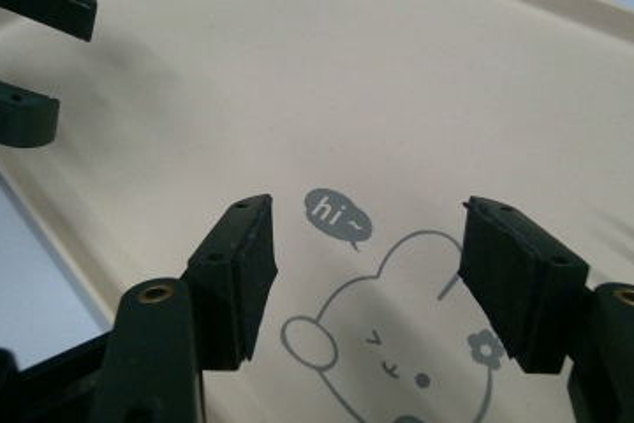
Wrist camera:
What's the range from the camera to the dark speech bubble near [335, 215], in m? About 0.156 meters
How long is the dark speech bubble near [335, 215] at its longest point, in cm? About 3.3 centimeters
